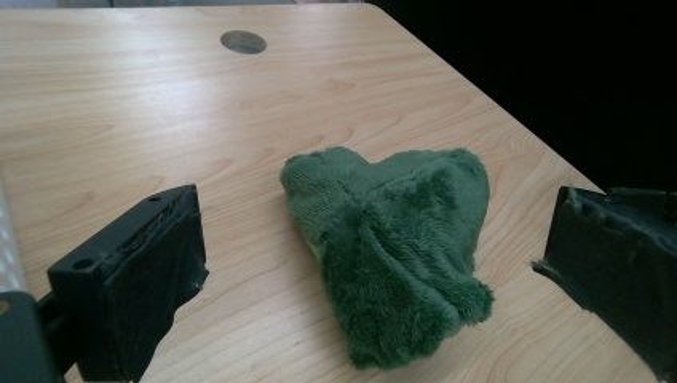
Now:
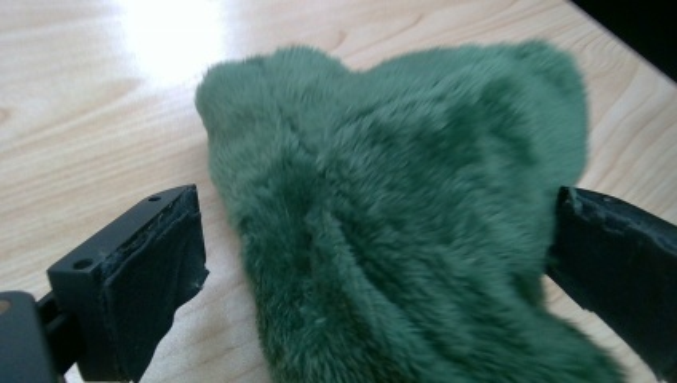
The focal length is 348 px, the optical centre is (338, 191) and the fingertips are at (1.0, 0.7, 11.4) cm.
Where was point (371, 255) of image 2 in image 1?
[387, 243]
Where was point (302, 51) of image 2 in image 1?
[340, 150]
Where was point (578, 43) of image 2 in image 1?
[505, 135]
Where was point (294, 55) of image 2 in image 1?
[336, 152]
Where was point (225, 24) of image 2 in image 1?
[278, 124]
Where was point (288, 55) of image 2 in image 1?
[333, 152]
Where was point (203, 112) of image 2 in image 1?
[287, 181]
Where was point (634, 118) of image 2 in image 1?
[541, 185]
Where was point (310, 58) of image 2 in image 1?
[345, 154]
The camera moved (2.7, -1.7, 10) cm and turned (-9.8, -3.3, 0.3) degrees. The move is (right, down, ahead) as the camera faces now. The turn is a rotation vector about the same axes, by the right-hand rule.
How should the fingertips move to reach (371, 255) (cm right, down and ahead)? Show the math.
In image 1: (387, 243)
Lens distortion: small
Without the rotation = (387, 243) rotated by (9.8, 3.3, -0.3) degrees = (407, 183)
Parallax in y = 183 - 255 = -72 px
Pixels from centre = 183 - 191 = -8 px
Depth = (focal length * move down - pixels from centre * move ahead) / parallax = (348 * (-1.7) - (-8) * 10) / (-72) = (-591.6 - (-80)) / (-72) = -511.6 / (-72) = 7.1 cm
Right of the camera = (x - centre x) * depth / focal length = (371 - 338) * 7.1 / 348 = 0.7 cm
Down from the camera = (y - centre y) * depth / focal length = (255 - 191) * 7.1 / 348 = 1.3 cm
From the fingertips = (right, down, depth) - fingertips = (0.7, 1.3, 7.1) - (1.0, 0.7, 11.4) = (-0.3, 0.6, -4.3) cm
Would the fingertips close on that exact spot? maybe
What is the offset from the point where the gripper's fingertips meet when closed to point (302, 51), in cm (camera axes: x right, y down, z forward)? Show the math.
In image 1: (340, 150)
Lens distortion: small
Without the rotation = (340, 150) rotated by (9.8, 3.3, -0.3) degrees = (360, 88)
Parallax in x = 360 - 302 = 58 px
Pixels from centre = 360 - 338 = 22 px
Depth = (focal length * move right - pixels from centre * move ahead) / parallax = (348 * 2.7 - 22 * 10) / 58 = (939.6 - 220) / 58 = 719.6 / 58 = 12.4 cm
Right of the camera = (x - centre x) * depth / focal length = (302 - 338) * 12.4 / 348 = -1.3 cm
Down from the camera = (y - centre y) * depth / focal length = (51 - 191) * 12.4 / 348 = -5.0 cm
From the fingertips = (right, down, depth) - fingertips = (-1.3, -5.0, 12.4) - (1.0, 0.7, 11.4) = (-2.3, -5.7, 1.0) cm
Would the fingertips close on that exact spot? no
